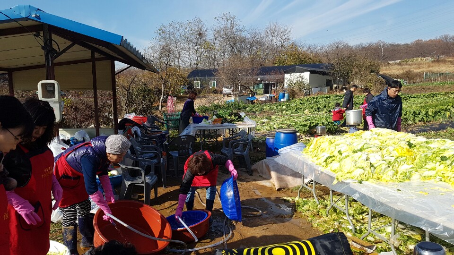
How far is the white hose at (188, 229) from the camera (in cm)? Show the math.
Edge pixels: (176, 216), (197, 241)
Actual span ≈ 38.2 cm
Span in the image = √((197 − 176)² + (241 − 216)²) = 33 px
Focal length ≈ 290 px
Depth = focal length × actual span / span in the image = 290 × 38.2 / 33 = 335.7 cm
